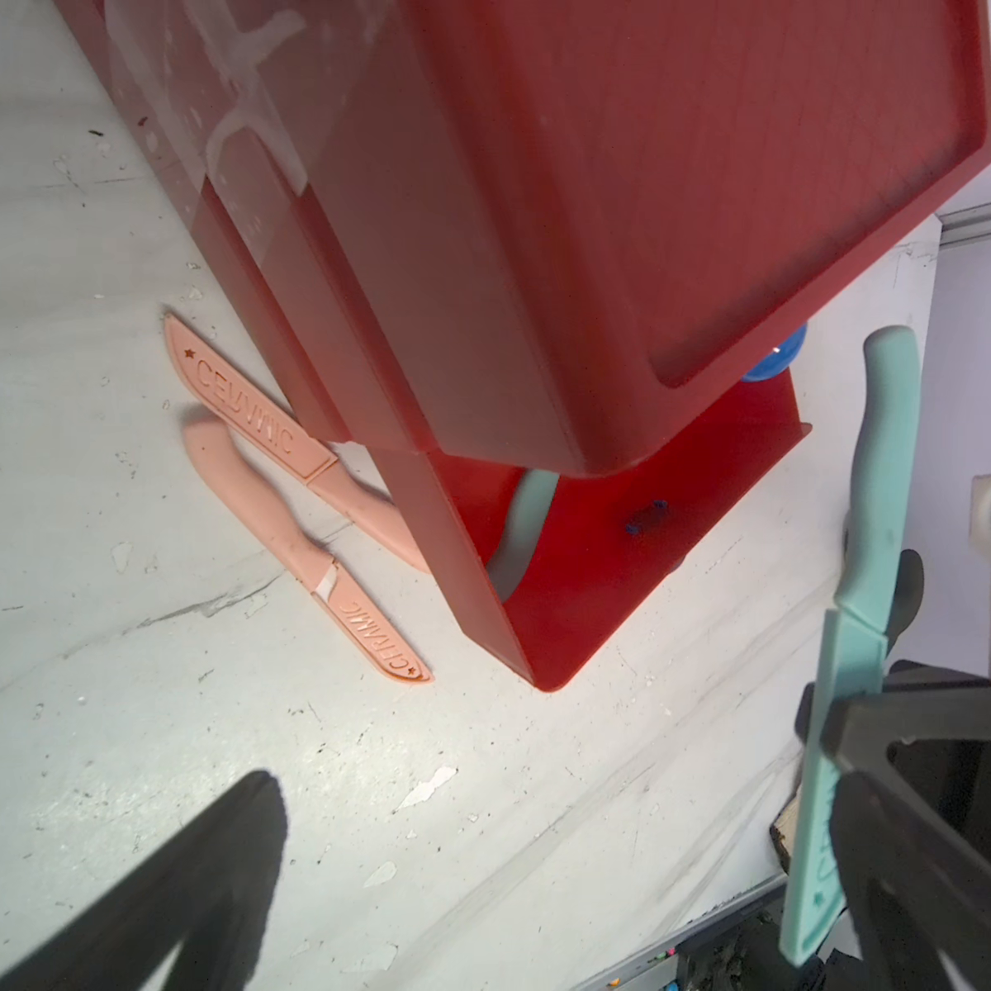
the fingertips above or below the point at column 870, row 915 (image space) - Above
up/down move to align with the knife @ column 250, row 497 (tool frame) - 0.030 m down
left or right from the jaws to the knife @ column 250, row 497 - Left
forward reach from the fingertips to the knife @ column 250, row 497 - 0.164 m
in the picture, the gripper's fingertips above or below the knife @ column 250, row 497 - Below
